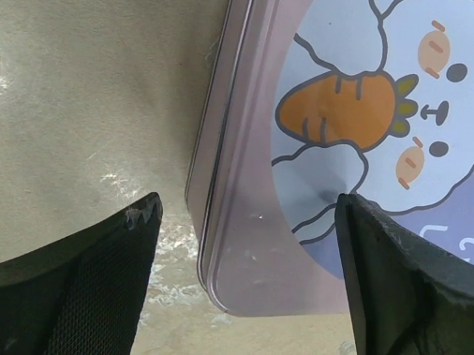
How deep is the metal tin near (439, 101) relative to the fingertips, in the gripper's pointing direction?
It's 3.4 cm.
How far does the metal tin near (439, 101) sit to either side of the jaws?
Roughly 7.1 cm to the right for the metal tin near (439, 101).
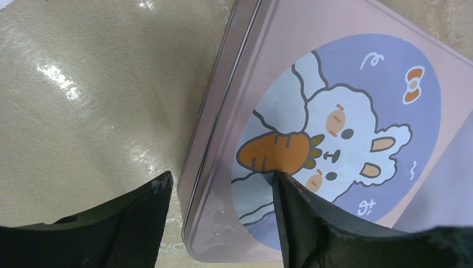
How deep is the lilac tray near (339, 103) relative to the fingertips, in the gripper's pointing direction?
It's 3.0 cm.
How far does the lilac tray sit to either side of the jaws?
Roughly 6.8 cm to the right for the lilac tray.
